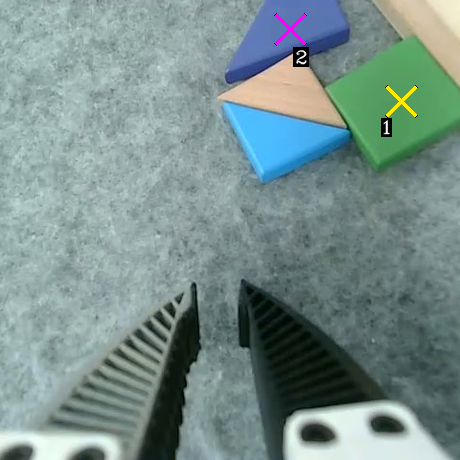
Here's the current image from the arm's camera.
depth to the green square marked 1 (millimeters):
145
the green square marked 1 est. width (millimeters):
37
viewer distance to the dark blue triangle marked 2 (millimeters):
161
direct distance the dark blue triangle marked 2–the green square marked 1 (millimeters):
49
